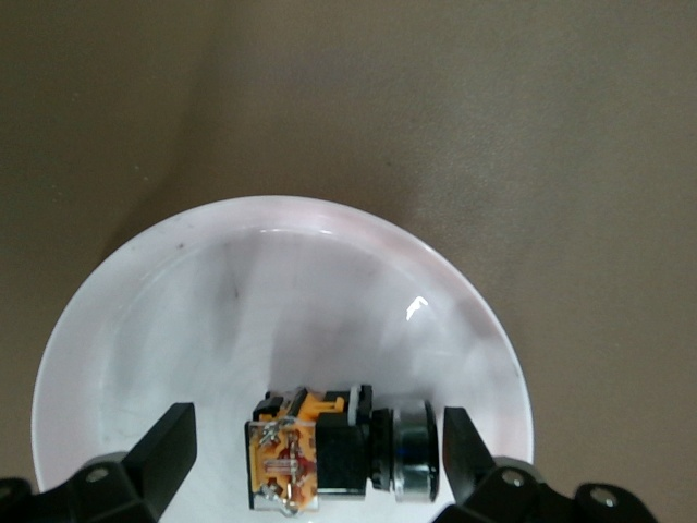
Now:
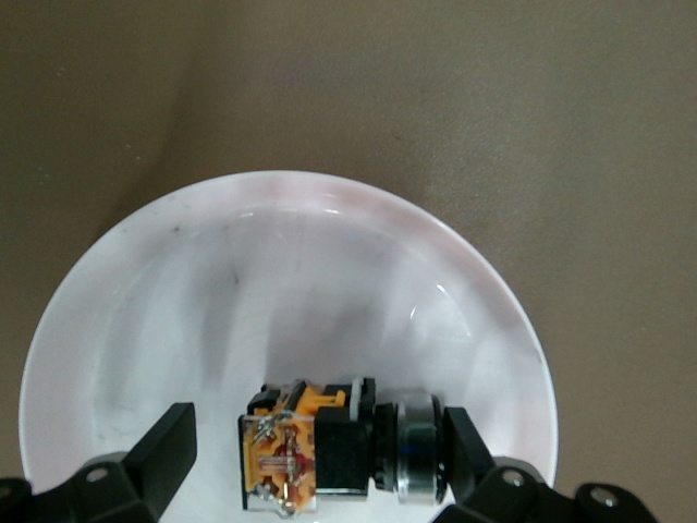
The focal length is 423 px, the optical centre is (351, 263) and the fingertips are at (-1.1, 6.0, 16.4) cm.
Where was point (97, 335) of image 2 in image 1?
[105, 343]
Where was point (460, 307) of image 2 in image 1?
[446, 324]
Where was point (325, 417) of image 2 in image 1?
[325, 422]
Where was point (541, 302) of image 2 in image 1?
[522, 318]
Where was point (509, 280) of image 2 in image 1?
[491, 299]
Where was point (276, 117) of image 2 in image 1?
[275, 142]
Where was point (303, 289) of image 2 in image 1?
[300, 303]
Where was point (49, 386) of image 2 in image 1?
[60, 391]
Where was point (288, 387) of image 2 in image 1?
[290, 394]
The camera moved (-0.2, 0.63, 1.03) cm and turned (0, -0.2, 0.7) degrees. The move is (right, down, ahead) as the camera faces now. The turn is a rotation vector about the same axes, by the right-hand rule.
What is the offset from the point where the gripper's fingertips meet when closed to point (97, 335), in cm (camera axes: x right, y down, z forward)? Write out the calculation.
Match in image 1: (105, 343)
Lens distortion: small
Corrected for the turn = (105, 343) rotated by (0, 0.2, -0.7) degrees = (108, 346)
Shift in x = 108 - 97 = 11 px
Pixels from centre = 108 - 351 = -243 px
Depth = (focal length × move right - pixels from centre × move ahead) / shift = (423 × (-0.2) - (-243) × 1.03) / 11 = (-84.6 - (-250.29)) / 11 = 165.69 / 11 = 15.1 cm
Right of the camera = (x - centre x) × depth / focal length = (97 - 351) × 15.1 / 423 = -9.1 cm
Down from the camera = (y - centre y) × depth / focal length = (335 - 263) × 15.1 / 423 = 2.6 cm
From the fingertips = (right, down, depth) - fingertips = (-9.1, 2.6, 15.1) - (-1.1, 6.0, 16.4) = (-8.0, -3.4, -1.3) cm
Between the fingers? no
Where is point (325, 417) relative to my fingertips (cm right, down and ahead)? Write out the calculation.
Match in image 1: (325, 422)
Lens distortion: small
Corrected for the turn = (325, 422) rotated by (0, 0.2, -0.7) degrees = (328, 422)
Shift in y = 422 - 417 = 5 px, too small to triangulate
Depth by eye ≈ 12.6 cm
Right of the camera = (x - centre x) × depth / focal length = (325 - 351) × 12.6 / 423 = -0.8 cm
Down from the camera = (y - centre y) × depth / focal length = (417 - 263) × 12.6 / 423 = 4.6 cm
From the fingertips = (right, down, depth) - fingertips = (-0.8, 4.6, 12.6) - (-1.1, 6.0, 16.4) = (0.3, -1.4, -3.8) cm
Between the fingers? maybe
